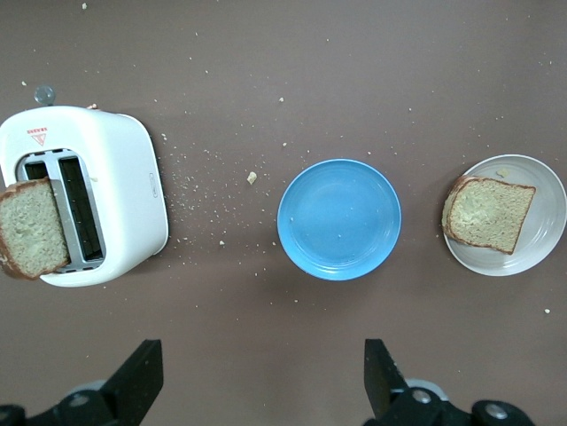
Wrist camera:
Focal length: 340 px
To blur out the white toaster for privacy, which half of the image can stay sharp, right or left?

right

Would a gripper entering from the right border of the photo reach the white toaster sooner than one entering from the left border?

no

